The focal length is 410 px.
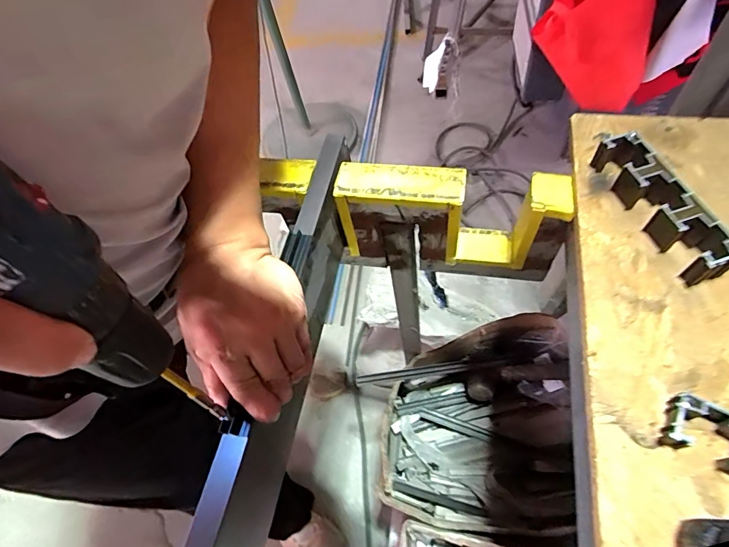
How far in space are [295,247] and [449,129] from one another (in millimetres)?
1440

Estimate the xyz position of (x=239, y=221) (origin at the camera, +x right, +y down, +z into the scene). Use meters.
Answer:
(-0.098, -0.041, 0.332)

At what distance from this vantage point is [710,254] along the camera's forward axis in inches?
10.43

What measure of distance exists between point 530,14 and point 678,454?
142.2 centimetres

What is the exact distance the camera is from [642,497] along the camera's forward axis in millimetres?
232

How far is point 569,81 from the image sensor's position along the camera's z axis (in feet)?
3.531

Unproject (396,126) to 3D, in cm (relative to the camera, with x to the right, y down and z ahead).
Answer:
(14.7, -66.5, 184.1)

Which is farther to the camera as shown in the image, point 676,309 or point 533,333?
point 533,333

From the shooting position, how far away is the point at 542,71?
142.6cm

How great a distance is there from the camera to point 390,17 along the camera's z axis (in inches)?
89.16

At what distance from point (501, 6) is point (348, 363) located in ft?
6.287

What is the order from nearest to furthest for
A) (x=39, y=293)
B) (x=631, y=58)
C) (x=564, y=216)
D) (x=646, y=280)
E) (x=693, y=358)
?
(x=39, y=293)
(x=693, y=358)
(x=646, y=280)
(x=564, y=216)
(x=631, y=58)

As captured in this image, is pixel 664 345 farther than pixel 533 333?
No

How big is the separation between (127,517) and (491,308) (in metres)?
1.070

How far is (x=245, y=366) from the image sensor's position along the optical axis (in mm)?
291

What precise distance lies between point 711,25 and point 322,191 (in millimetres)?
1216

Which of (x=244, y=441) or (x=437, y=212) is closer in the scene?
(x=244, y=441)

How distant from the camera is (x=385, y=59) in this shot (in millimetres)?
2071

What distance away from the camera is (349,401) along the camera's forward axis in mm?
1210

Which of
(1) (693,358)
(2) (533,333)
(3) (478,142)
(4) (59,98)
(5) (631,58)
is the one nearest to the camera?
(4) (59,98)

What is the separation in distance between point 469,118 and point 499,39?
44.5 centimetres

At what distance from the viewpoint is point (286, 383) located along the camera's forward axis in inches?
12.19

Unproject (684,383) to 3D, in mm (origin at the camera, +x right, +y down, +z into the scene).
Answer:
(214, 74, 259)
